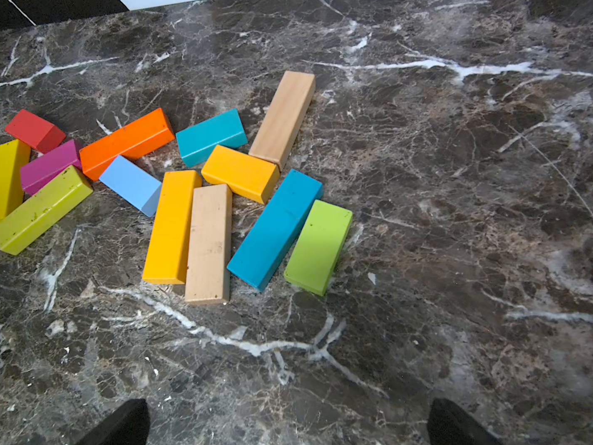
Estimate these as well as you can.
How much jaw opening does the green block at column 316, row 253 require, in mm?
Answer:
31mm
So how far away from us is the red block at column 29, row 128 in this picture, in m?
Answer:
0.301m
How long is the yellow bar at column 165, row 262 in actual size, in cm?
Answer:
9.2cm
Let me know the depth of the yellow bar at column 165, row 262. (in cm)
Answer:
21.7cm
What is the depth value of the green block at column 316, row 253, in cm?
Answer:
19.9cm
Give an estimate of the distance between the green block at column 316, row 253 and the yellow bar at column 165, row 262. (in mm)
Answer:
116mm
